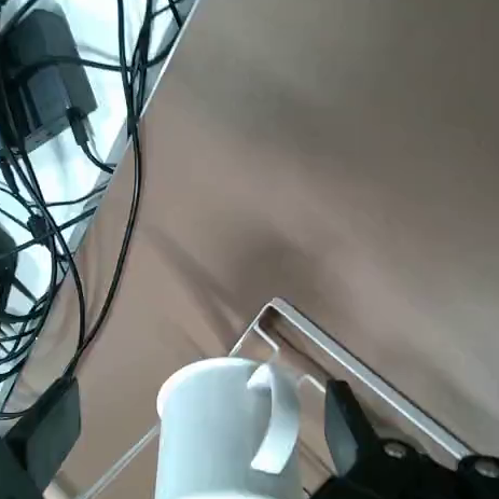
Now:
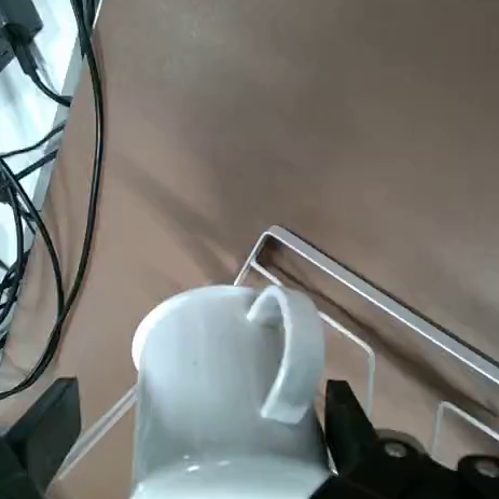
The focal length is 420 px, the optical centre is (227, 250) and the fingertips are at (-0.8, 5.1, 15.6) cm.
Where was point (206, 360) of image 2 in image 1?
[214, 419]
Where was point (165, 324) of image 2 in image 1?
[184, 388]
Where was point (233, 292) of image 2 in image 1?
[236, 364]
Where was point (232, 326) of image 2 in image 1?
[237, 395]
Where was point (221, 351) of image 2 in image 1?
[228, 416]
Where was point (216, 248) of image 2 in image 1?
[226, 309]
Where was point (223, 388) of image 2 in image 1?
[226, 442]
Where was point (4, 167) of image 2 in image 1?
[48, 216]
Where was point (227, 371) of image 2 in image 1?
[232, 431]
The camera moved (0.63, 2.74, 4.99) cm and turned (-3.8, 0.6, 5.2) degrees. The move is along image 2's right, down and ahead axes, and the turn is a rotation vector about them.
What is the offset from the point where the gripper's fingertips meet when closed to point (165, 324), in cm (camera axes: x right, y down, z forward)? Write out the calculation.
Same point in image 1: (184, 388)
Lens distortion: small
With the camera's turn undone = (184, 388) rotated by (3.8, -0.6, -5.2) degrees = (192, 361)
Parallax in y = 361 - 324 = 37 px
Pixels from centre = 361 - 250 = 111 px
Depth = (focal length * move down - pixels from centre * move ahead) / parallax = (420 * 2.74 - 111 * 4.99) / 37 = (1150.8 - 553.89) / 37 = 596.91 / 37 = 16.1 cm
Right of the camera = (x - centre x) * depth / focal length = (165 - 227) * 16.1 / 420 = -2.4 cm
Down from the camera = (y - centre y) * depth / focal length = (324 - 250) * 16.1 / 420 = 2.8 cm
Offset = (right, down, depth) - fingertips = (-2.4, 2.8, 16.1) - (-0.8, 5.1, 15.6) = (-1.6, -2.3, 0.5) cm
Between the fingers? no
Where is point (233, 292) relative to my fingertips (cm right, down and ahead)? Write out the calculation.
Same point in image 1: (236, 364)
Lens distortion: small
With the camera's turn undone = (236, 364) rotated by (3.8, -0.6, -5.2) degrees = (240, 334)
Parallax in y = 334 - 292 = 42 px
Pixels from centre = 334 - 250 = 84 px
Depth = (focal length * move down - pixels from centre * move ahead) / parallax = (420 * 2.74 - 84 * 4.99) / 42 = (1150.8 - 419.16) / 42 = 731.64 / 42 = 17.4 cm
Right of the camera = (x - centre x) * depth / focal length = (233 - 227) * 17.4 / 420 = 0.2 cm
Down from the camera = (y - centre y) * depth / focal length = (292 - 250) * 17.4 / 420 = 1.7 cm
Offset = (right, down, depth) - fingertips = (0.2, 1.7, 17.4) - (-0.8, 5.1, 15.6) = (1.0, -3.4, 1.8) cm
Between the fingers? no
